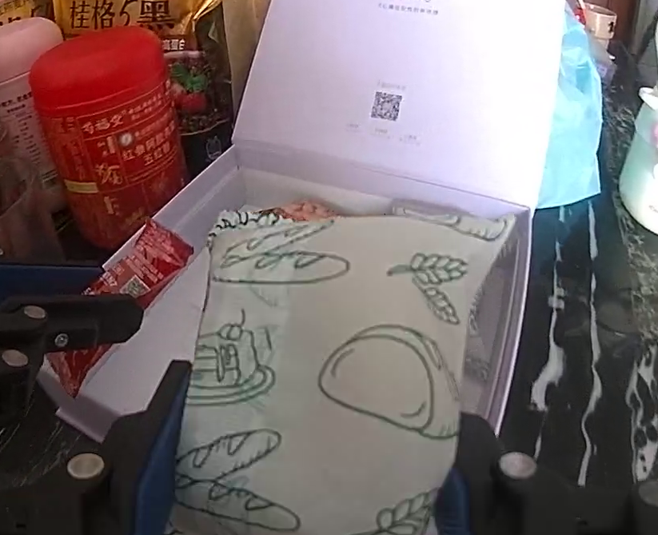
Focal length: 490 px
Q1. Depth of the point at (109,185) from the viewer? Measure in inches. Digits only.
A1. 12.2

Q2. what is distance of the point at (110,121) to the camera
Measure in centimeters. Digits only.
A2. 28.3

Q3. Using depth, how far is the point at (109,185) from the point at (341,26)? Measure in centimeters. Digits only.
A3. 20.0

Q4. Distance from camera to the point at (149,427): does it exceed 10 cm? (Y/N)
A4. N

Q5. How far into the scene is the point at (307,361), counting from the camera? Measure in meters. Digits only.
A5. 0.091

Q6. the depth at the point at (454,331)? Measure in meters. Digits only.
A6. 0.092

